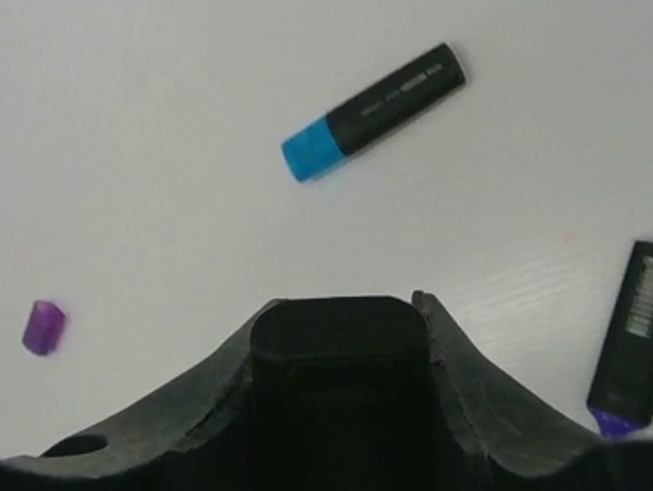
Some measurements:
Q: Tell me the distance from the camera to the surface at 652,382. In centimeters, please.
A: Roughly 27.3 cm from the viewpoint.
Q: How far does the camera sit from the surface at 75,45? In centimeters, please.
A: 50.0 cm or so.
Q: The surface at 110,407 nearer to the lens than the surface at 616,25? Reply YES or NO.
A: NO
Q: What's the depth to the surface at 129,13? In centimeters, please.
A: 47.1 cm, roughly.
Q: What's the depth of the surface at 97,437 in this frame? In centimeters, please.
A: I'd estimate 8.1 cm.
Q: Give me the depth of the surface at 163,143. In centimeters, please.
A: Roughly 44.8 cm.
